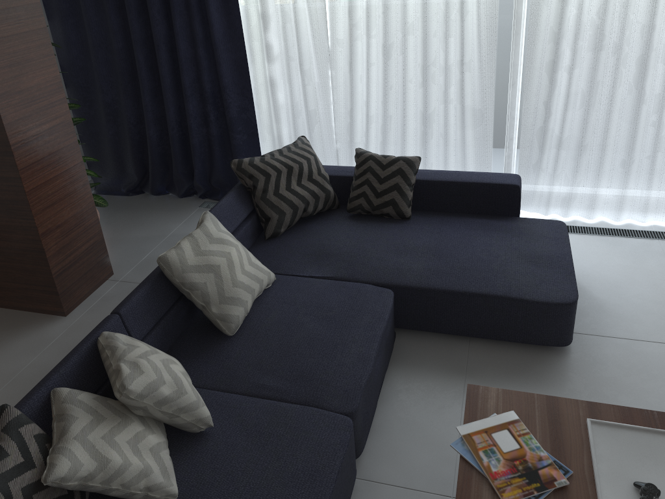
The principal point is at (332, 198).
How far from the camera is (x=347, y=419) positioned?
2079 millimetres

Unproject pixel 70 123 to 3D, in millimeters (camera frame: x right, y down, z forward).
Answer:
(-1478, -420, 3236)

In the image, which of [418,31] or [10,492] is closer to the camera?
[10,492]

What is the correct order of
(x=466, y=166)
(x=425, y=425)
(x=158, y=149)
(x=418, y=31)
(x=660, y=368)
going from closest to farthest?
1. (x=425, y=425)
2. (x=660, y=368)
3. (x=418, y=31)
4. (x=466, y=166)
5. (x=158, y=149)

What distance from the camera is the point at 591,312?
2996 mm

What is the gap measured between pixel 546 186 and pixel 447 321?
1.54 meters

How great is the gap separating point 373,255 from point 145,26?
2530 mm

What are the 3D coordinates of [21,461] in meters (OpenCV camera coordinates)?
(-0.87, 0.73, 1.60)

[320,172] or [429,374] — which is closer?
[429,374]

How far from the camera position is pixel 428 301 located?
2.81 metres

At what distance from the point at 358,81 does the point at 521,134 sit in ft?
3.78

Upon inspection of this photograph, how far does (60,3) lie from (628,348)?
4332mm

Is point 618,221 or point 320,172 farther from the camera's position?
point 618,221

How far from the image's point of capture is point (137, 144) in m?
4.65

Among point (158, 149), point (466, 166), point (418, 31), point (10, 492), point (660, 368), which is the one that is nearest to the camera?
point (10, 492)

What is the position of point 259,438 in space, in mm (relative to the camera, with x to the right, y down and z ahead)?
(-255, 840, 2004)

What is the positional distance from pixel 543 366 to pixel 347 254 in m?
1.10

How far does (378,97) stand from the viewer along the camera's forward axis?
4.03 m

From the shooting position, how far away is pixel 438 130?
13.1ft

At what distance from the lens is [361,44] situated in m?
3.90

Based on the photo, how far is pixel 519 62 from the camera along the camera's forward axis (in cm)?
372

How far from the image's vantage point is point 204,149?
451 cm

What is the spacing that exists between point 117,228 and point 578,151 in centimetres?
328
